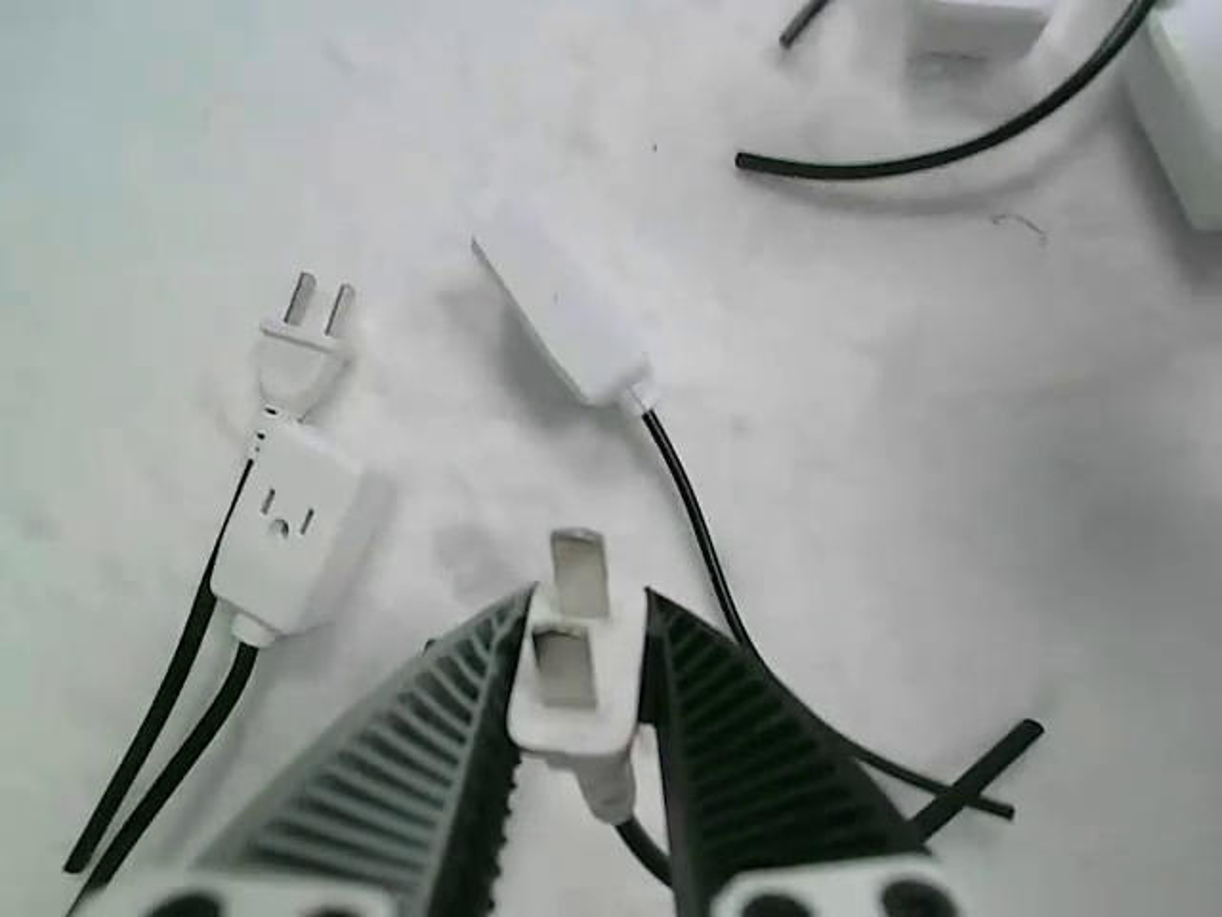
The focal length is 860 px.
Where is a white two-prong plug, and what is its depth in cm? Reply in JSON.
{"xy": [575, 698], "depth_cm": 10.5}
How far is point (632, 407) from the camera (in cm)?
21.5
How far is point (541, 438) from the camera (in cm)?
22.4
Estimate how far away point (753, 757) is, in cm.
9.2
